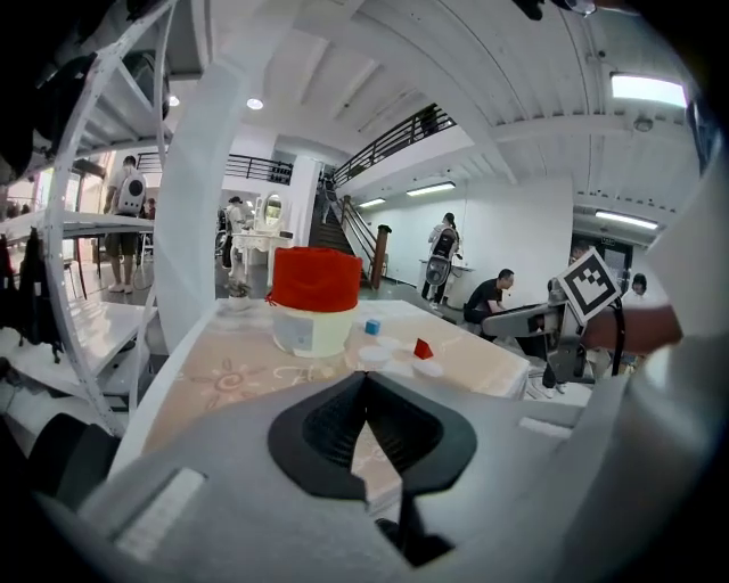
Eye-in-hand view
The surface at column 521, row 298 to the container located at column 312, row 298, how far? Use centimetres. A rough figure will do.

Approximately 325 cm.

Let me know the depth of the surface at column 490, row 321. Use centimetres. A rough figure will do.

Approximately 21 cm.

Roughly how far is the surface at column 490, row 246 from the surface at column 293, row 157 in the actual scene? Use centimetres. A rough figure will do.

Approximately 634 cm.

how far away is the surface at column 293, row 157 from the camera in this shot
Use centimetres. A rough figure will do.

Approximately 477 cm.

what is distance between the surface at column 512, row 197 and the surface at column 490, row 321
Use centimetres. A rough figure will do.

Approximately 356 cm.

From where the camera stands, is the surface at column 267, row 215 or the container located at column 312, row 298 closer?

The container located at column 312, row 298.

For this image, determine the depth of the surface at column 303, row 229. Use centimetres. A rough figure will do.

Approximately 261 cm.

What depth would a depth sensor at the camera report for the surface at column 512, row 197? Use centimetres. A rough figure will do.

Approximately 223 cm.

